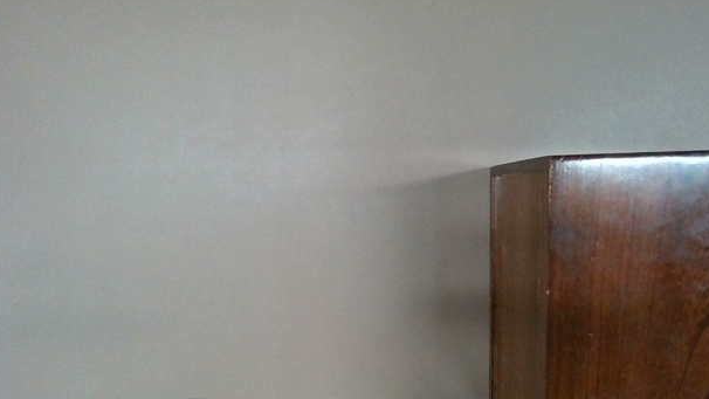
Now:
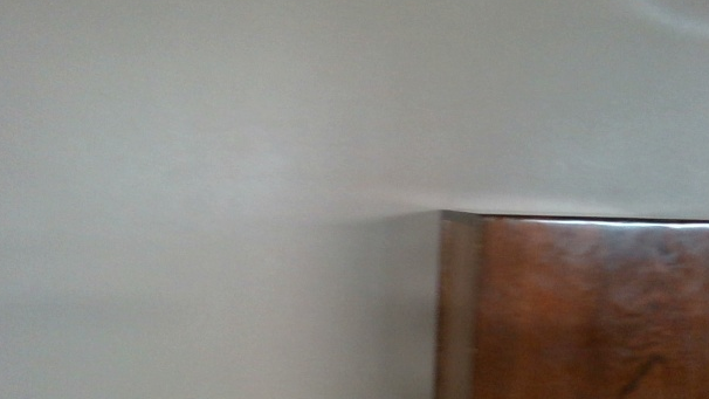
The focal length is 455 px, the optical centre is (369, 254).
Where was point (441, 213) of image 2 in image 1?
[493, 169]
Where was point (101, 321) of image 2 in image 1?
[162, 296]
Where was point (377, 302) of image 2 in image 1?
[431, 263]
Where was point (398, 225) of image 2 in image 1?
[449, 185]
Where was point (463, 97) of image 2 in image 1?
[509, 52]
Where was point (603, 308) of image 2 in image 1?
[677, 242]
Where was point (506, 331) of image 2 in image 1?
[580, 271]
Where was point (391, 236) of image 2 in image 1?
[442, 197]
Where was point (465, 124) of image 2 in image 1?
[511, 79]
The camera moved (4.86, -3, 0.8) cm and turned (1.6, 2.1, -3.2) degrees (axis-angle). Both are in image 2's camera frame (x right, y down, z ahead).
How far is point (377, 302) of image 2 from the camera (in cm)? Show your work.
Match in image 1: (431, 263)
Lens distortion: small
With the camera's turn undone = (431, 263) rotated by (-1.6, -2.1, 3.2) degrees = (413, 279)
Disparity in x = 413 − 377 = 36 px
Pixels from centre = 413 − 369 = 44 px
Depth = (focal length × move right − pixels from centre × move ahead) / disparity = (455 × 4.86 − 44 × 0.8) / 36 = (2211.3 − 35.2) / 36 = 2176.1 / 36 = 60.4 cm
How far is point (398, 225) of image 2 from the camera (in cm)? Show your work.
Match in image 1: (449, 185)
Lens distortion: small
With the camera's turn undone = (449, 185) rotated by (-1.6, -2.1, 3.2) degrees = (435, 202)
Disparity in x = 435 − 398 = 37 px
Pixels from centre = 435 − 369 = 66 px
Depth = (focal length × move right − pixels from centre × move ahead) / disparity = (455 × 4.86 − 66 × 0.8) / 37 = (2211.3 − 52.8) / 37 = 2158.5 / 37 = 58.3 cm
